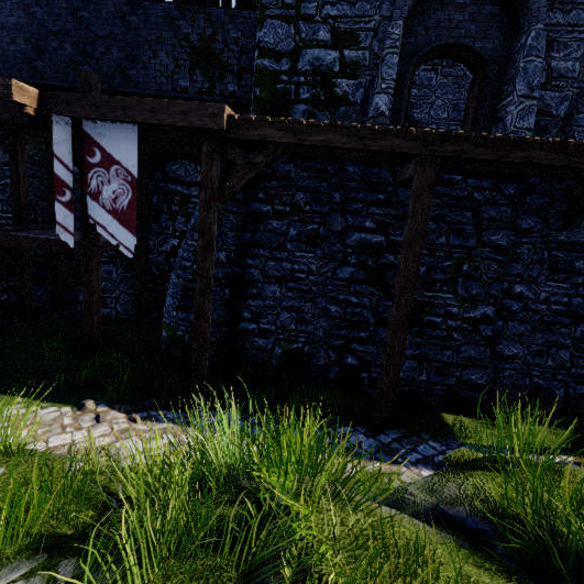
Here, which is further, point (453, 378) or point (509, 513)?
point (453, 378)

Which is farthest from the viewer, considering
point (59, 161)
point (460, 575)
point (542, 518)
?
point (59, 161)

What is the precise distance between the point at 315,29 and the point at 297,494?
984 cm

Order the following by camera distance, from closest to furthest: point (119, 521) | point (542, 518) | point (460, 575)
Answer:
point (460, 575), point (119, 521), point (542, 518)

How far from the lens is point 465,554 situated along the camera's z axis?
2461 millimetres

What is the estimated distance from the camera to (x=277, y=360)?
361 inches

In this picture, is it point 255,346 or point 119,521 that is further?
point 255,346

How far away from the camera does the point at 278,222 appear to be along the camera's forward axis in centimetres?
893

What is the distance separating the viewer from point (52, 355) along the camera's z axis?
896 cm

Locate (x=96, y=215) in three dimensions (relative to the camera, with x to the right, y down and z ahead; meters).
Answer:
(-4.15, -1.64, 7.33)

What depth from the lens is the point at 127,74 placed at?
35.4ft

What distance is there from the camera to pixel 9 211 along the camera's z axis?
40.7 ft

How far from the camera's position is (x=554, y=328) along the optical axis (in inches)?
333

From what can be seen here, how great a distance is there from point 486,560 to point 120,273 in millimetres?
13100

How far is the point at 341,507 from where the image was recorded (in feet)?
7.85

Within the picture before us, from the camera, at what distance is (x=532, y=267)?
8.49 metres

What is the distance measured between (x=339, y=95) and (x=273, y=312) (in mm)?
5705

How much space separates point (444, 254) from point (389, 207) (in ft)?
5.83

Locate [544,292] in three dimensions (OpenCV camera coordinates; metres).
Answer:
(6.00, -0.01, 8.48)

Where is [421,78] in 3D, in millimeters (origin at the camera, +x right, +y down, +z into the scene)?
(5705, -9422, 15384)

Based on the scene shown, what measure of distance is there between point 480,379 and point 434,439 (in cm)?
240

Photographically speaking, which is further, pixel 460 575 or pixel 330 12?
pixel 330 12

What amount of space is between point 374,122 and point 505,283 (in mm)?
5057
